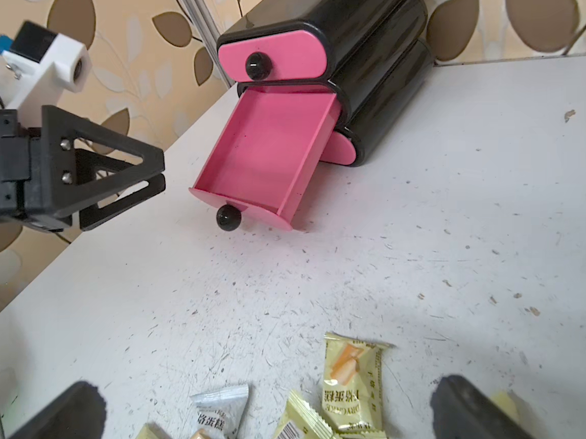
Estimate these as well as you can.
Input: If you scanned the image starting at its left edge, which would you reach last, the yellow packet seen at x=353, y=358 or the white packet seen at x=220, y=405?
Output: the yellow packet
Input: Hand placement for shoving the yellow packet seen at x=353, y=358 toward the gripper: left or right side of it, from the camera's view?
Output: right
